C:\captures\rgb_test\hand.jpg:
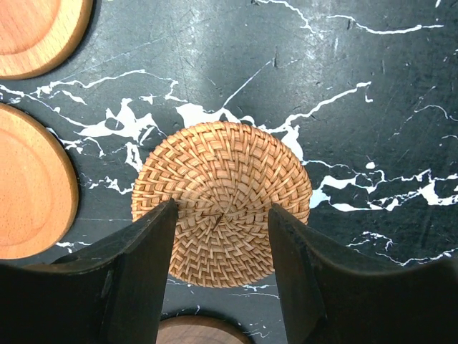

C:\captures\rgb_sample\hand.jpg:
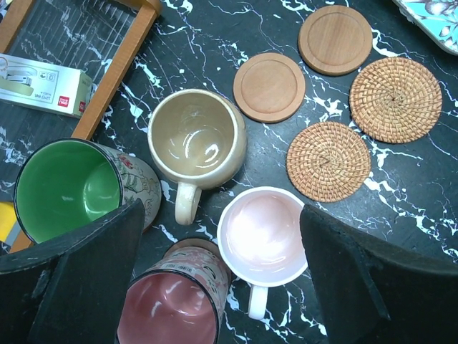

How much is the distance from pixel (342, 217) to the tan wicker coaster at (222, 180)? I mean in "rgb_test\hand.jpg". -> Approx. 2.9 in.
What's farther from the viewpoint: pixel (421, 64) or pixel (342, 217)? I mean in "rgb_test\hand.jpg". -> Pixel (342, 217).
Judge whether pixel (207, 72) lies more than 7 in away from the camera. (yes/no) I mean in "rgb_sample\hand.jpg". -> Yes.
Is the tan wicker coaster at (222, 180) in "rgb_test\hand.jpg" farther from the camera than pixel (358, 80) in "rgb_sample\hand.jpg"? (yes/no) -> No.
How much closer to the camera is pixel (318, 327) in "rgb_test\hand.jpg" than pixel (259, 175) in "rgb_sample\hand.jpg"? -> 11.0 in.
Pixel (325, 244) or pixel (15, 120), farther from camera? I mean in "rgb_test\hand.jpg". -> Pixel (15, 120).
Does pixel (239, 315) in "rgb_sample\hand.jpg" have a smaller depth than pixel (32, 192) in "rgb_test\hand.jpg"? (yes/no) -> No.
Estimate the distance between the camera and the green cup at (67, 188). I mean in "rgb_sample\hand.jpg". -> Approx. 12.1 in.
